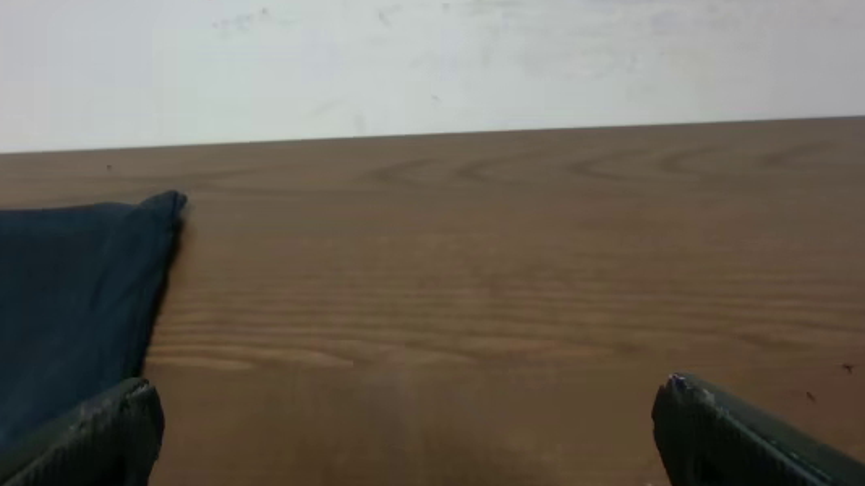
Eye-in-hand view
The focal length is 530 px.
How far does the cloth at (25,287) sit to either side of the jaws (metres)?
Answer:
I'd say 0.276 m to the left.
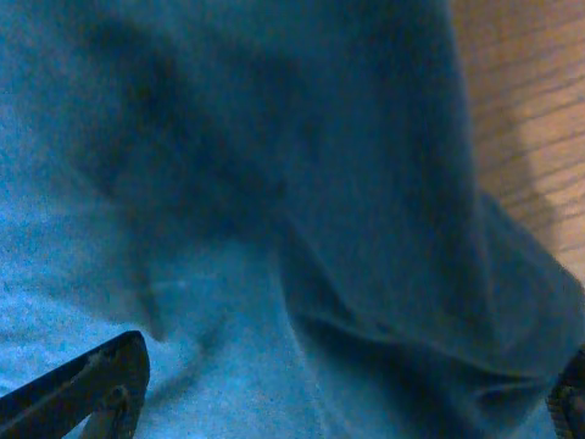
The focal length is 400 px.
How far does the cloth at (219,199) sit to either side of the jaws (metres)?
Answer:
I'd say 0.042 m to the left.
